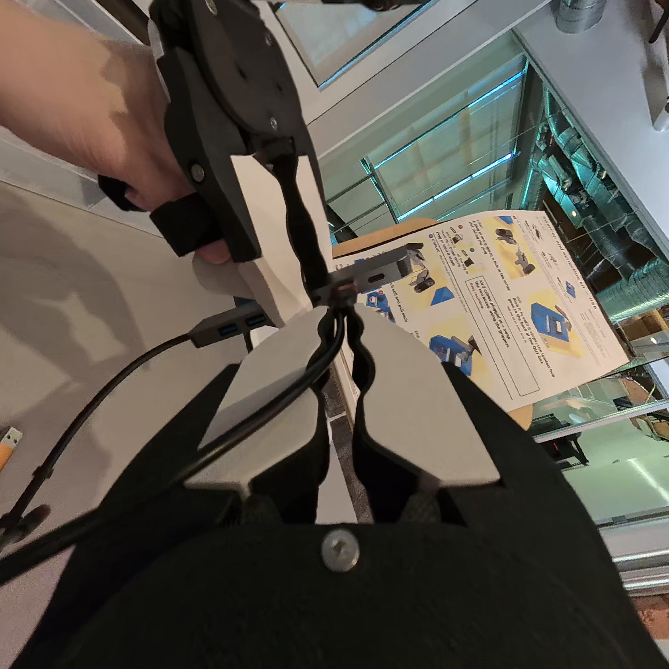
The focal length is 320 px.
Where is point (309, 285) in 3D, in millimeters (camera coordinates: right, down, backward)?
(-14, -29, -185)

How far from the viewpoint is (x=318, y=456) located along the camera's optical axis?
2.86 inches

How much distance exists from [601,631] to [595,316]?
0.59 m

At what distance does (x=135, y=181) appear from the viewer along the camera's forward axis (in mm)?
146

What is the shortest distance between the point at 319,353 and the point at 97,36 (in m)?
0.16

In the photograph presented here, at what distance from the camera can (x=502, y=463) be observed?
0.220ft

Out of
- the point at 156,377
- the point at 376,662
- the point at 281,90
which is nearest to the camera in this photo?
the point at 376,662

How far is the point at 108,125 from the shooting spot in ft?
0.44

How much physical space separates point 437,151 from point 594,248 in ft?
9.09

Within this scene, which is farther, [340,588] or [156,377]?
[156,377]

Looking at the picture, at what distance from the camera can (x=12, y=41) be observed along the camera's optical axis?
0.399 ft

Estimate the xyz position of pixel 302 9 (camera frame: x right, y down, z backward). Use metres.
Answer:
(-0.237, -2.463, -2.379)

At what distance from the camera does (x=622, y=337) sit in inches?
176.91

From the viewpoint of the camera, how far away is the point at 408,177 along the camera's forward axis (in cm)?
465.5

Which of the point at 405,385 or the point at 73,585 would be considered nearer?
the point at 73,585

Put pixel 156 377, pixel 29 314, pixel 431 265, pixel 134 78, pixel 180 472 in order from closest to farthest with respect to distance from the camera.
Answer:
1. pixel 180 472
2. pixel 134 78
3. pixel 29 314
4. pixel 156 377
5. pixel 431 265

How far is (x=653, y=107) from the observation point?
7.014 feet

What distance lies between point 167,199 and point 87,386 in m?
0.22

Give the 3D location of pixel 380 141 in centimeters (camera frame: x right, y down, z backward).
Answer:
(49.2, -203.3, -330.8)

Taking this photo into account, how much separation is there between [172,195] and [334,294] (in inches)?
3.45

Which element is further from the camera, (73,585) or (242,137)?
(242,137)

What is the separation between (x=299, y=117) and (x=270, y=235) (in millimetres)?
76

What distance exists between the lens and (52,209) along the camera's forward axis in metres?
0.32
